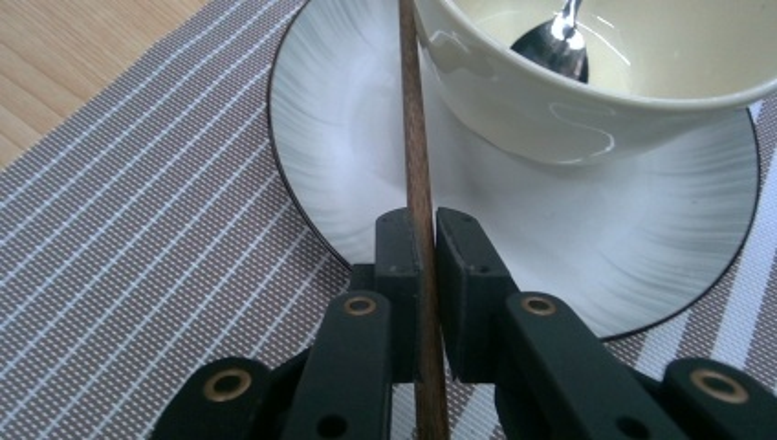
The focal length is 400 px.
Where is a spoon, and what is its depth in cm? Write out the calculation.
Location: (552, 44)
Edge pixels: (517, 41), (583, 41)
Size in pixels = 583 - 517 = 66 px
Real size ≈ 2.4 cm
Distance = focal length × real size / size in pixels = 400 × 2.4 / 66 = 14.5 cm
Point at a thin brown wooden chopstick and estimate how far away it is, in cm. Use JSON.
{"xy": [429, 384], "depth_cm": 8.1}
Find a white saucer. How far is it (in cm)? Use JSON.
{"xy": [618, 233], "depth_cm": 15.2}
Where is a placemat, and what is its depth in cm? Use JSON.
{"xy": [171, 270], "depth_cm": 14.7}
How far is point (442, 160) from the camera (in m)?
0.163
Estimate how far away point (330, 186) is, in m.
0.146
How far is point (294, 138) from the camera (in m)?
0.142
